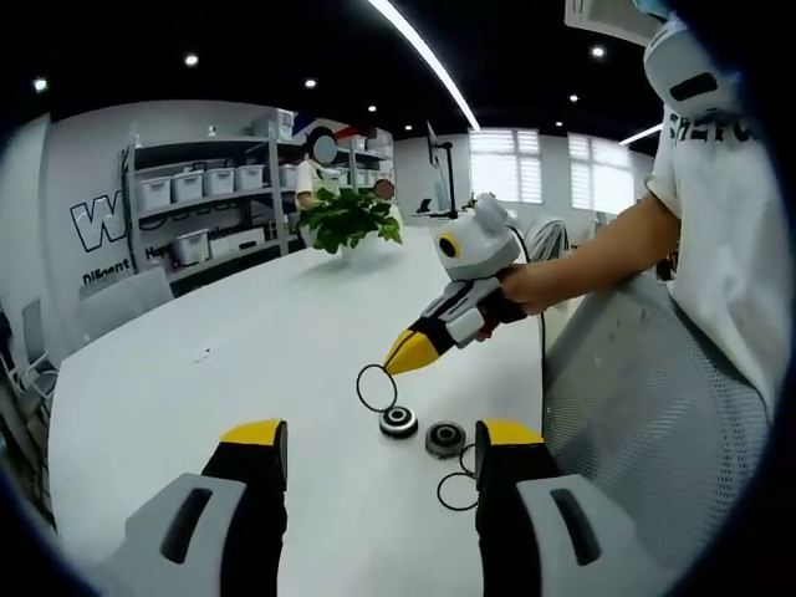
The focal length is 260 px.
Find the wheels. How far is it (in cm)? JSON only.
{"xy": [399, 422], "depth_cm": 26.7}
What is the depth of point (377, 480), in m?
0.215
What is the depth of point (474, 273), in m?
0.254
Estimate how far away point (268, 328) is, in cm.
53.1
